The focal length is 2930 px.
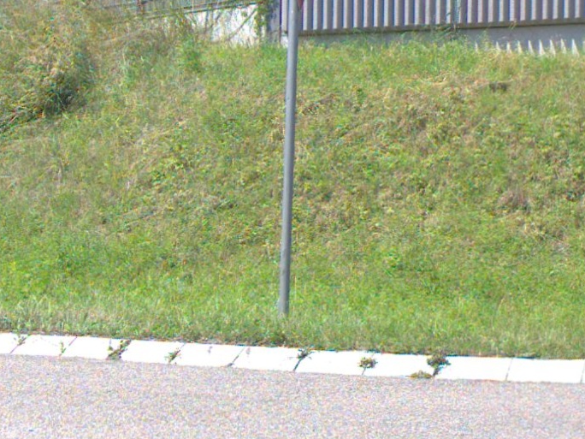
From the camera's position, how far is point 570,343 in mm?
20171

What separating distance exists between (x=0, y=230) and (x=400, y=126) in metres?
4.12

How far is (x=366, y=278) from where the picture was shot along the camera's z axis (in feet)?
83.4

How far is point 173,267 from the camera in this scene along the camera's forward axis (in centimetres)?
2686

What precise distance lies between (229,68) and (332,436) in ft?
52.5

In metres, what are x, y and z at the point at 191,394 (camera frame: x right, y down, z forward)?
(-0.62, 1.06, 17.92)

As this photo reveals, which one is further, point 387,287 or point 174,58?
point 174,58

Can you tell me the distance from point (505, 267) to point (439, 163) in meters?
2.67

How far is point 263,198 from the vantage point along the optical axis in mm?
27931

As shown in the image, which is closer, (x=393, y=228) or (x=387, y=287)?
(x=387, y=287)

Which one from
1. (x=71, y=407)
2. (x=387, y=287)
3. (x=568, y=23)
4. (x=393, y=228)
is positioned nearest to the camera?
(x=71, y=407)

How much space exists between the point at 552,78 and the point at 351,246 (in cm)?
356

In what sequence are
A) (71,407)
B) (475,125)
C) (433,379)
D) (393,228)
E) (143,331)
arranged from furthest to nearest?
1. (475,125)
2. (393,228)
3. (143,331)
4. (433,379)
5. (71,407)

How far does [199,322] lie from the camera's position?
21.4 meters

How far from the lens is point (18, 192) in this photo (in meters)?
29.9

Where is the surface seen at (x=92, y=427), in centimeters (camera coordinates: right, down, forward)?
(-111, 114, 1616)

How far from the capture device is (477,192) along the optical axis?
27.1 m

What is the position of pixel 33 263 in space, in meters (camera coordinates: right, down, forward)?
(-2.46, 0.41, 27.81)

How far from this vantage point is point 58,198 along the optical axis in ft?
96.8

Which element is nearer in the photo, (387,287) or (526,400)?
(526,400)

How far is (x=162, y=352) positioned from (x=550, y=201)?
23.2 ft

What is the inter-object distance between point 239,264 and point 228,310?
4.96 meters

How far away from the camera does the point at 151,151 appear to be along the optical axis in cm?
2978
